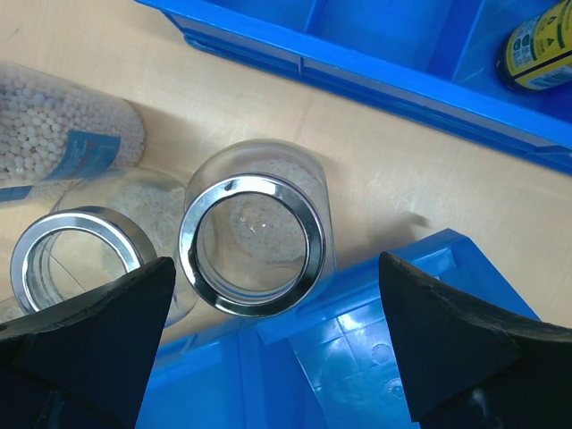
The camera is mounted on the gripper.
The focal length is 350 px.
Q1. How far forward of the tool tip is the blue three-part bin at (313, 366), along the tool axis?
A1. 0.7 centimetres

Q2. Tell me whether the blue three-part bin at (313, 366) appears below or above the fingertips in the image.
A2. below

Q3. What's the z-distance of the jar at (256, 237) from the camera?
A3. 25.9 centimetres

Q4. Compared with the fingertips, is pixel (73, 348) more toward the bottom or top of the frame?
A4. bottom

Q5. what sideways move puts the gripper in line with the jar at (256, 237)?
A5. left by 1.7 centimetres

